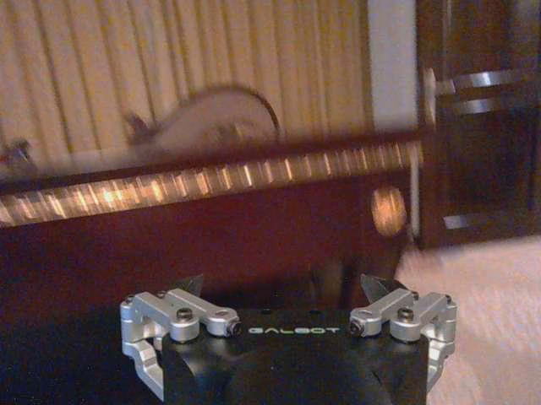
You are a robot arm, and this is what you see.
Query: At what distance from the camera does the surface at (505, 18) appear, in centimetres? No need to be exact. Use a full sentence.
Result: The surface at (505, 18) appears at a camera distance of 167 cm.
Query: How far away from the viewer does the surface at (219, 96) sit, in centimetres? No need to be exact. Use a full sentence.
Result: From the viewpoint of this photo, the surface at (219, 96) is 185 cm away.
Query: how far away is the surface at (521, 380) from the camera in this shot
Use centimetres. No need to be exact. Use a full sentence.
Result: The surface at (521, 380) has a depth from the camera of 99 cm.
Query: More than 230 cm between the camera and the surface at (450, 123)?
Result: no
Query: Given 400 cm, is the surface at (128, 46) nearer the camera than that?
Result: yes
